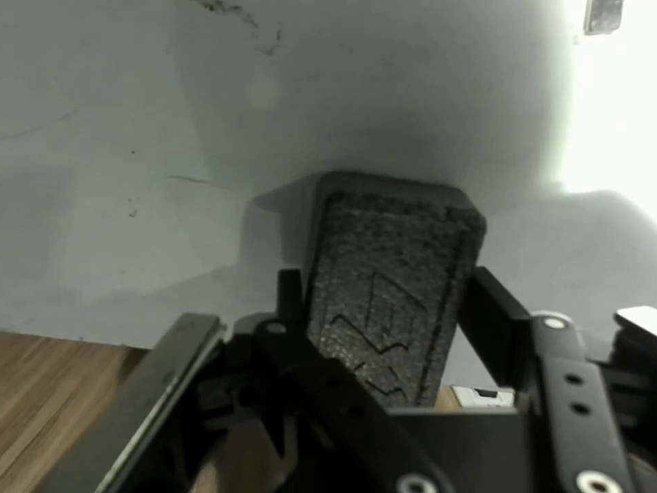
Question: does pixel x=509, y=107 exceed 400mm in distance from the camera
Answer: No

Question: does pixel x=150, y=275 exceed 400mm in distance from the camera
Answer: No

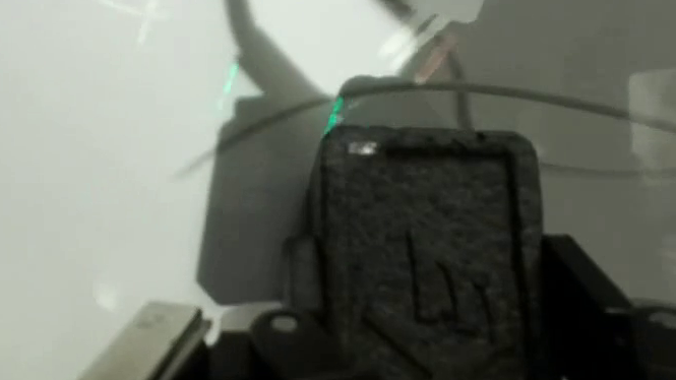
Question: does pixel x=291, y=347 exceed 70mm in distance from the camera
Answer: Yes

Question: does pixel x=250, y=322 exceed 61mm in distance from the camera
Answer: Yes

